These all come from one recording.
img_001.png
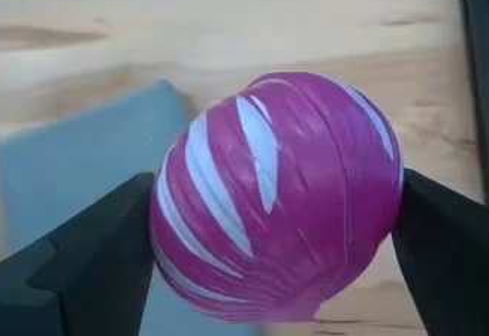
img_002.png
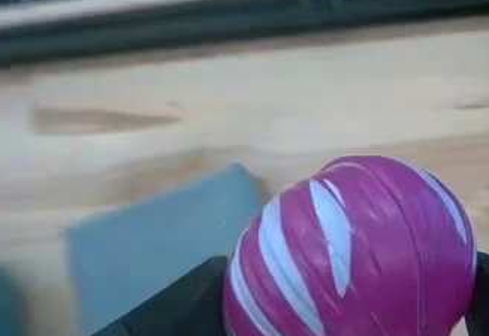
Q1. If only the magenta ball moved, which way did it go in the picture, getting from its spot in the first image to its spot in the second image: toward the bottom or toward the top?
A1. toward the bottom

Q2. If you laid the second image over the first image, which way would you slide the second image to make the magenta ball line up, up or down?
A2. up

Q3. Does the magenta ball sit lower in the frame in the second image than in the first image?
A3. yes

